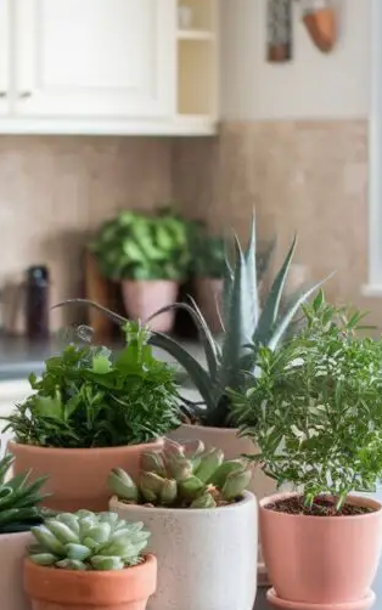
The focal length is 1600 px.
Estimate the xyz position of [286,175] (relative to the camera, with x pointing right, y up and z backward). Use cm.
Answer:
(27, 37, -456)

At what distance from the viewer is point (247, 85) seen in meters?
4.67

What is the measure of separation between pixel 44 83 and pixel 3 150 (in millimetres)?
413

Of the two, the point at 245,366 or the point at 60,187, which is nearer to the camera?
the point at 245,366

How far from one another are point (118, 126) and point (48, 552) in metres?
3.10

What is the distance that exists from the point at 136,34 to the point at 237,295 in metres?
2.77

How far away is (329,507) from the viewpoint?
1658mm

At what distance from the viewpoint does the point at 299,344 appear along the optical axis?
1.60m

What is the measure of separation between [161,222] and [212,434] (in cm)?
294

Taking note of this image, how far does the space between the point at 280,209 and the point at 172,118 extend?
41 centimetres

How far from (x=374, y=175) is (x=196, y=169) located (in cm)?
80

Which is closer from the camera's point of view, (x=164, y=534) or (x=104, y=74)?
(x=164, y=534)

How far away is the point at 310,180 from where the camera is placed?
448cm

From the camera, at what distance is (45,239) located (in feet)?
15.5

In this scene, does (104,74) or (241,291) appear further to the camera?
(104,74)

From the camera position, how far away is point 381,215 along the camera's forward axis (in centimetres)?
427

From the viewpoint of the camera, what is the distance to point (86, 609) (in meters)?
1.40

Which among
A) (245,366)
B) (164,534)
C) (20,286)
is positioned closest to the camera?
(164,534)

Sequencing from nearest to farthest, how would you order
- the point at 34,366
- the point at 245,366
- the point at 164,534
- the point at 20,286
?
the point at 164,534 < the point at 245,366 < the point at 34,366 < the point at 20,286

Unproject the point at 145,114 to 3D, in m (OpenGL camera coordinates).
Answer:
(-0.13, 0.53, -4.49)

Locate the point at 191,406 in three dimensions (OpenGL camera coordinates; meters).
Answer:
(0.00, -0.12, -1.84)

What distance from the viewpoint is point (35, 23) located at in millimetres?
4251

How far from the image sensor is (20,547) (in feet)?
4.79
